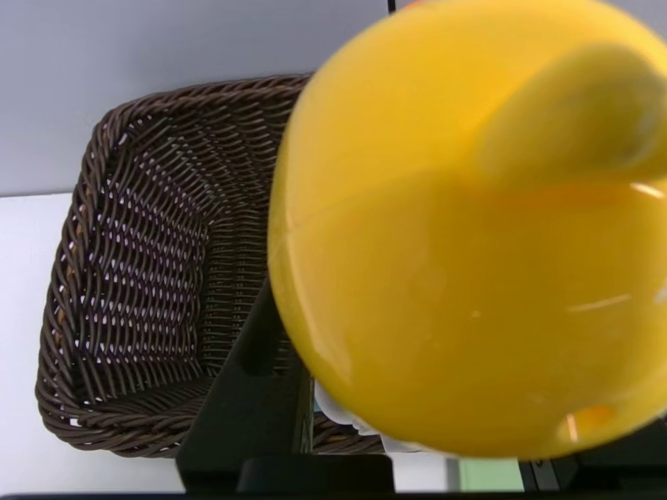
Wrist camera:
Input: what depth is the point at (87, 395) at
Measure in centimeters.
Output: Estimated at 22.7cm.
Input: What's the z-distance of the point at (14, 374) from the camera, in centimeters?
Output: It's 34.8cm away.
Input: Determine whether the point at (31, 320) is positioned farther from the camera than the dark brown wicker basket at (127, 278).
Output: yes
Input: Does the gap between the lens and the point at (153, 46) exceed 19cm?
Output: yes
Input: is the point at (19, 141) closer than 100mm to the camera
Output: no
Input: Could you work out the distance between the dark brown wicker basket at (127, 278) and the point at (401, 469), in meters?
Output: About 0.200m, straight-line.
